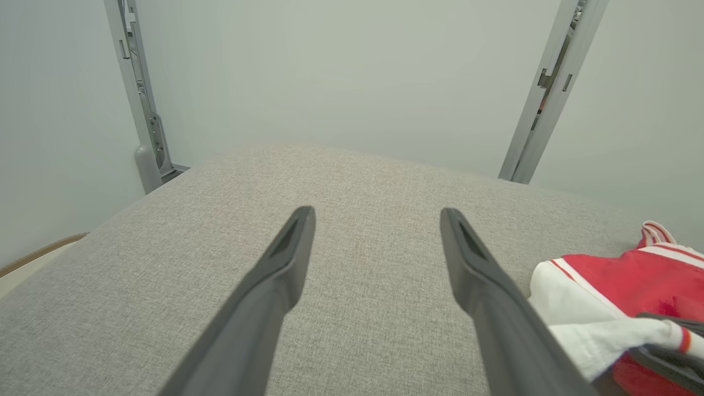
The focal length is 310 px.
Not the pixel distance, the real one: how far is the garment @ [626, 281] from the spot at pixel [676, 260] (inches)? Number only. 2.2
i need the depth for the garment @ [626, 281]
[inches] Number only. 9.0
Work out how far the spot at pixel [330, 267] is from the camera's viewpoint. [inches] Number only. 10.6
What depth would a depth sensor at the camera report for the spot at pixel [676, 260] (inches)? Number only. 9.3
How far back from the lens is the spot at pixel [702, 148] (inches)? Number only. 23.8
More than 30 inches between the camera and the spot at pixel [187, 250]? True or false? false
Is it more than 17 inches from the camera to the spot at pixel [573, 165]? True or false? true
